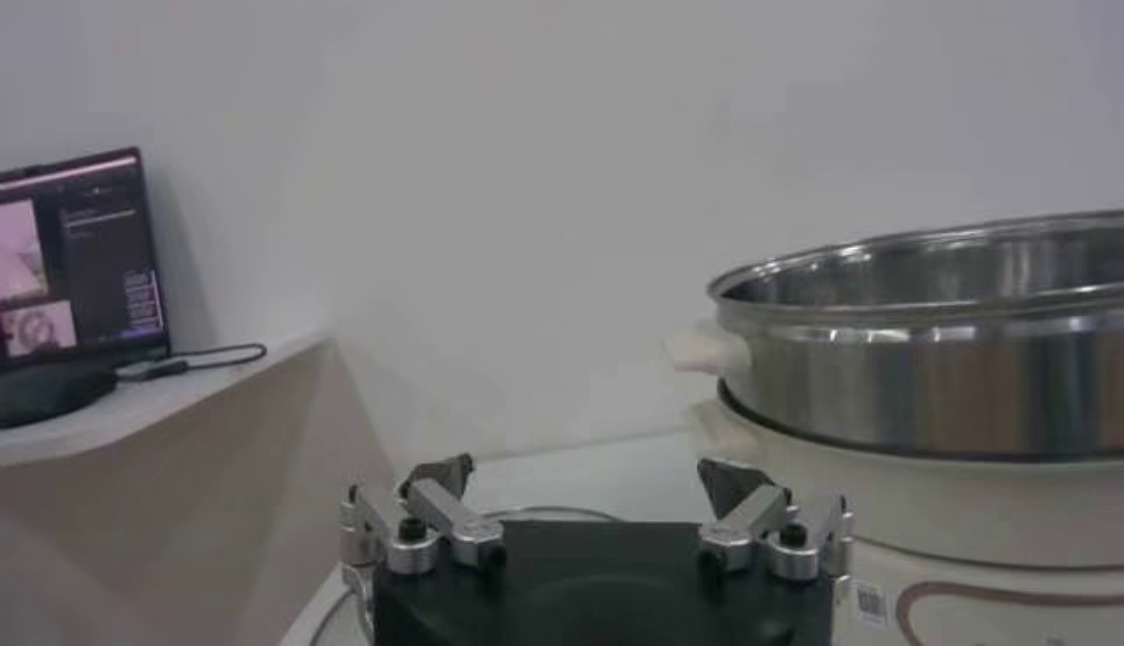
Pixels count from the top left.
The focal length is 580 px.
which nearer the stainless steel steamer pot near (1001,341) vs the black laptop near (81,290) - The stainless steel steamer pot.
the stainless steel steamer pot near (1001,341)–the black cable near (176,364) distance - 67.2 cm.
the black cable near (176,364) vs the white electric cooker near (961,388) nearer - The white electric cooker.
